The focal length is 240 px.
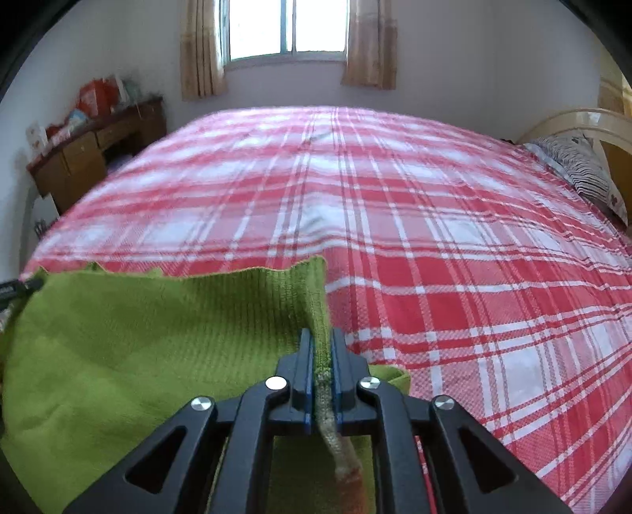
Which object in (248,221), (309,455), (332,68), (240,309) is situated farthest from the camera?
(332,68)

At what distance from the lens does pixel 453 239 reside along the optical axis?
21.8cm

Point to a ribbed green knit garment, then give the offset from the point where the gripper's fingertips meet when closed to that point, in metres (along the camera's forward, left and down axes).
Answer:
[138, 336], offset (-0.004, 0.120, 0.007)

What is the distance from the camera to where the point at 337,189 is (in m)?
0.276

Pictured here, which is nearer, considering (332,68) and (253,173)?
(253,173)

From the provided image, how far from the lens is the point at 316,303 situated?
0.138m

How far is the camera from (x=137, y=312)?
0.449ft

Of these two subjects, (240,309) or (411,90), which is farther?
(411,90)

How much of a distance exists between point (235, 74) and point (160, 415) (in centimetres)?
207.6

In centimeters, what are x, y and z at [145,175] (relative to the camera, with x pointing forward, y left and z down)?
(36.2, 34.1, -18.9)

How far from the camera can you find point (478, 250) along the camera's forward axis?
208 mm

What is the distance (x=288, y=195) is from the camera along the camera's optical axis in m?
0.267

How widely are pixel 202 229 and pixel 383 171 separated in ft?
0.858

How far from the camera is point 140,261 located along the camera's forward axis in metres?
0.194

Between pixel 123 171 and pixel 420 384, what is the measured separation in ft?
2.238

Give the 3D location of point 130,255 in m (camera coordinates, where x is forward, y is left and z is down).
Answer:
(0.200, 0.197, -0.017)

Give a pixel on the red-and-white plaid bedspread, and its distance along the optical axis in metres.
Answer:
[435,237], 0.220 metres

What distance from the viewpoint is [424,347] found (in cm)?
14.0

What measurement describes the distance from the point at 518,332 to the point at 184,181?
453mm

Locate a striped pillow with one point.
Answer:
(581,166)
